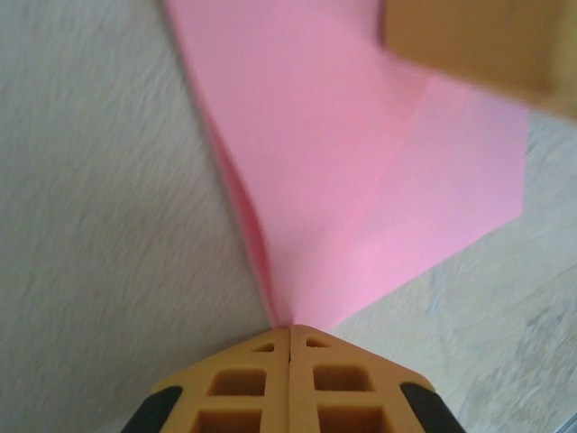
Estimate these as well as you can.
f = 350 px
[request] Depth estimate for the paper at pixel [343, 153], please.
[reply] 0.083 m
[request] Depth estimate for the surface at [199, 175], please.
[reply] 0.068 m
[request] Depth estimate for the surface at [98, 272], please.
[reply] 0.066 m
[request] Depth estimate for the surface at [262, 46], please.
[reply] 0.066 m
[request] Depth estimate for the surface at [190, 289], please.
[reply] 0.076 m
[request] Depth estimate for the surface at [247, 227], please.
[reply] 0.077 m
